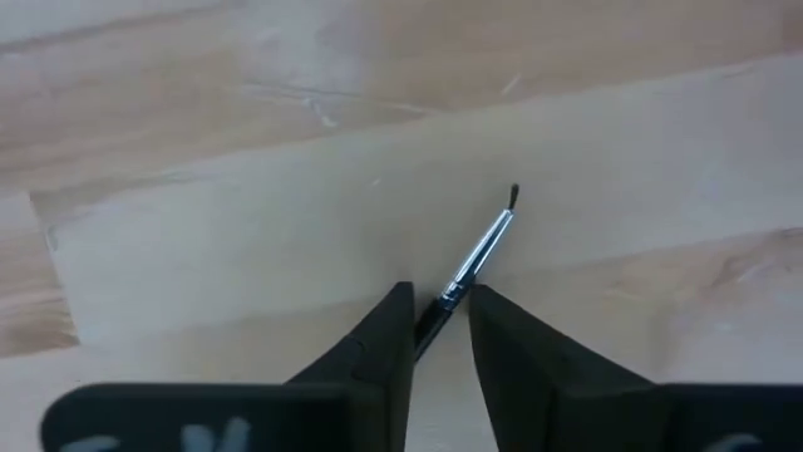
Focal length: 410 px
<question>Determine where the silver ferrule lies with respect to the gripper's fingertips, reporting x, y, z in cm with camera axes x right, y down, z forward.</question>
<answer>[0.6, -0.5, -0.1]</answer>
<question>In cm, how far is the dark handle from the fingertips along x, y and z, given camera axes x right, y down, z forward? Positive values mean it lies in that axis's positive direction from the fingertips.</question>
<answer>[-0.2, 0.6, 0.0]</answer>
